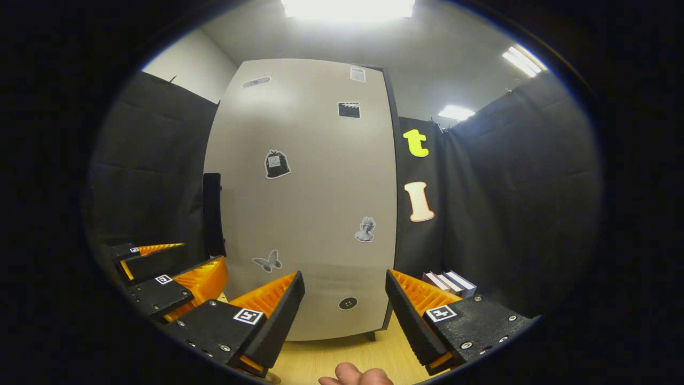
In three-dimensional space, how far apart are the small round dark sticker near [348, 303] and the bust sticker near [365, 229]?
16.4 centimeters

From the camera's point of view, is the spot at pixel [442, 164] or the bust sticker near [365, 229] farther away?
the spot at pixel [442, 164]

Give me the range from the camera to the spot at pixel [243, 305].
7.4 centimeters

Does the spot at pixel [411, 135] lie farther from the camera than the clapperboard sticker near [349, 109]? (yes/no)
yes

